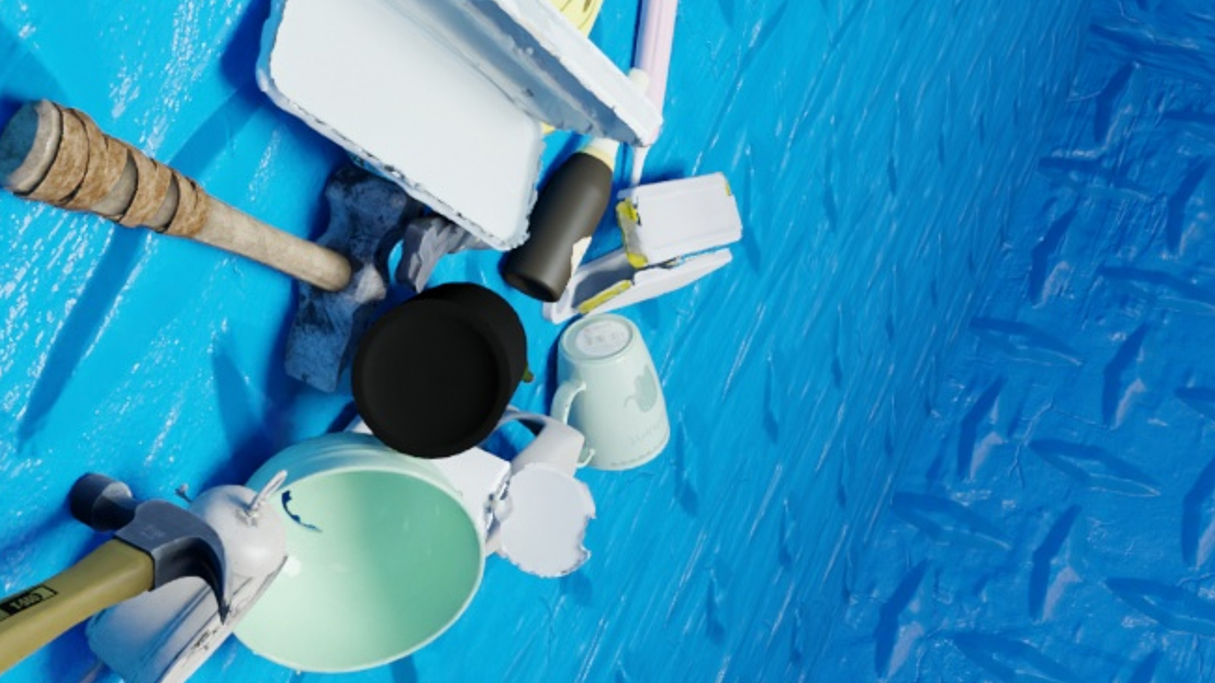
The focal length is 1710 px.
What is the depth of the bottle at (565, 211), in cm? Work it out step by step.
Edge pixels: (605, 139), (522, 294)
Real span parallel to the image plane ≈ 12.5 cm
Span in the image = √((605 - 522)² + (294 - 139)²) = 176 px
Distance from the camera = focal length × real span / span in the image = 1710 × 12.5 / 176 = 121.4 cm
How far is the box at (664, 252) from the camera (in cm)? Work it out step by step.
Edge pixels: (566, 297), (741, 235)
Real span parallel to the image plane ≈ 14.9 cm
Span in the image = √((741 - 566)² + (297 - 235)²) = 186 px
Distance from the camera = focal length × real span / span in the image = 1710 × 14.9 / 186 = 137.0 cm
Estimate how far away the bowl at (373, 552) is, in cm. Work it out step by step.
Edge pixels: (251, 606), (468, 606)
Real span parallel to the image plane ≈ 12.3 cm
Span in the image = 468 - 251 = 217 px
Distance from the camera = focal length × real span / span in the image = 1710 × 12.3 / 217 = 96.9 cm
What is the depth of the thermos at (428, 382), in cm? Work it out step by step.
Edge pixels: (440, 285), (440, 458)
Real span parallel to the image plane ≈ 10.2 cm
Span in the image = 458 - 285 = 173 px
Distance from the camera = focal length × real span / span in the image = 1710 × 10.2 / 173 = 100.8 cm
